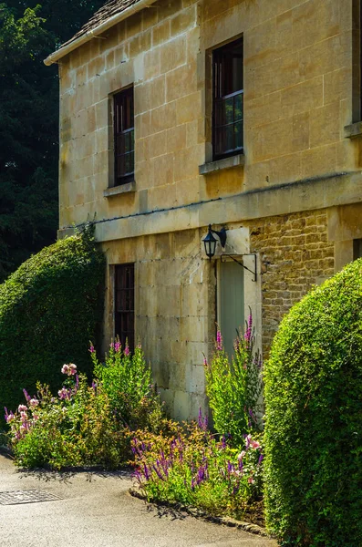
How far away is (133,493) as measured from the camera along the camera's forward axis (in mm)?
9516

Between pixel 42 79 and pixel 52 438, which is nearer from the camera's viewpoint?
pixel 52 438

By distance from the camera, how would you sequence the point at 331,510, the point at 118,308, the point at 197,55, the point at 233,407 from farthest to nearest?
the point at 118,308, the point at 197,55, the point at 233,407, the point at 331,510

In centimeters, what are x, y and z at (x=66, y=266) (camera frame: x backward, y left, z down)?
(-1484, 197, -12)

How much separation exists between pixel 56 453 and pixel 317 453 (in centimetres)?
535

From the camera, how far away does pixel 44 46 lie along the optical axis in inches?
1048

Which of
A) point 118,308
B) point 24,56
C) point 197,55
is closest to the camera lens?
point 197,55

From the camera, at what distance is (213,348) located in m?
12.4

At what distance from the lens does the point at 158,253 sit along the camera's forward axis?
1374cm

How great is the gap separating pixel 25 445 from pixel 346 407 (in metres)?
6.11

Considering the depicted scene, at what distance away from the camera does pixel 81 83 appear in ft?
53.5

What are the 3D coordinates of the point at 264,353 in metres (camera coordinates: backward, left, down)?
(-11.15, -1.08, 1.03)

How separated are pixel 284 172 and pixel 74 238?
5834mm

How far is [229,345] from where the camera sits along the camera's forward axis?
12.3 meters

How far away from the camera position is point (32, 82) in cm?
2792

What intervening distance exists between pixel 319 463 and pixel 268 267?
16.1 feet

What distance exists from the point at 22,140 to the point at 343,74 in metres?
18.3

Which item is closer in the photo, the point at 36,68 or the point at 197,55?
the point at 197,55

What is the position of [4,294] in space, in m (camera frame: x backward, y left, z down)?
(-14.64, 2.99, 0.36)

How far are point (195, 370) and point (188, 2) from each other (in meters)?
5.53

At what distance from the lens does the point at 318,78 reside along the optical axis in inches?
406

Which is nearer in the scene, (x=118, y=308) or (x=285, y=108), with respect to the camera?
(x=285, y=108)

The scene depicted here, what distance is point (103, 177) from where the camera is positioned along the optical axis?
50.8ft
